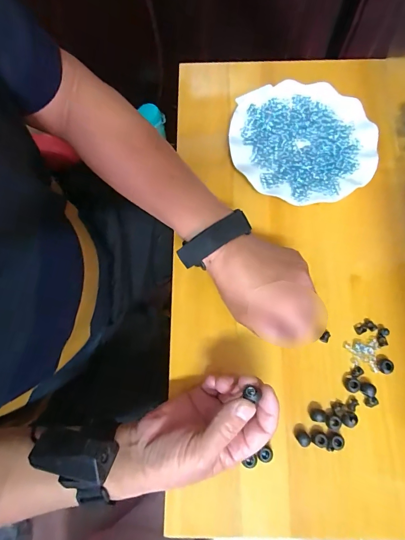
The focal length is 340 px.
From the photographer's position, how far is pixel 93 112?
0.315 meters

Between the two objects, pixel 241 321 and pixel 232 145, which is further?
pixel 232 145

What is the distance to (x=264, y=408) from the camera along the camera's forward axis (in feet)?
0.943

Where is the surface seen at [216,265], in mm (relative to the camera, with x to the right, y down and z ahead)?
(13, -4, 324)

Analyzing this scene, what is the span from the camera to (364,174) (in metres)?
0.417

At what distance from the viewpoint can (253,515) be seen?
0.331 m

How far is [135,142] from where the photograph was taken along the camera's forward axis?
32.6cm

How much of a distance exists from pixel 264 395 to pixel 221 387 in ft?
0.125

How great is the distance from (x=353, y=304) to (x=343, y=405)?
11.1 cm

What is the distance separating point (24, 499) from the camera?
0.296 meters

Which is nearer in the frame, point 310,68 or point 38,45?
point 38,45

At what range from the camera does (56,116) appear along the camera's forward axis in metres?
0.326

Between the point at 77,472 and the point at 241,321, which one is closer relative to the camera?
the point at 77,472

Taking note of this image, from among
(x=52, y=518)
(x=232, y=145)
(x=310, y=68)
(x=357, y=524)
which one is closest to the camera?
(x=357, y=524)

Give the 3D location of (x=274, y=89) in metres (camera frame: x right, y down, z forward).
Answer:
(0.099, -0.249, 0.471)

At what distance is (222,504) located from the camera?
33.6 cm

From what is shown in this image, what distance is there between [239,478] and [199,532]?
0.195ft

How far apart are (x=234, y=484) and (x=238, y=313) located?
0.173 metres

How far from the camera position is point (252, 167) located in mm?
436

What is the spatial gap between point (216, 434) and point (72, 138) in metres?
0.310

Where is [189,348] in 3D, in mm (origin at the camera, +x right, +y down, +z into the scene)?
(-15, 88, 382)

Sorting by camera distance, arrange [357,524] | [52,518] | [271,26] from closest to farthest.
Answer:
[357,524], [271,26], [52,518]

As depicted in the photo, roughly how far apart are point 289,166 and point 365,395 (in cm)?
28.1
